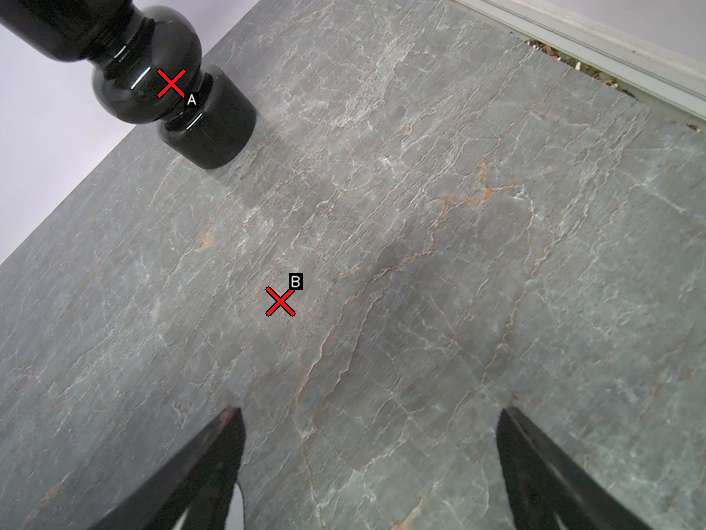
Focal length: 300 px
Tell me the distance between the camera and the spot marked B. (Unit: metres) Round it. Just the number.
0.24
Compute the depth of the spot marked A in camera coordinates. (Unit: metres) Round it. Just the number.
0.25
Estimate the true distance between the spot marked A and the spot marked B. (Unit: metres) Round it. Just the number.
0.19
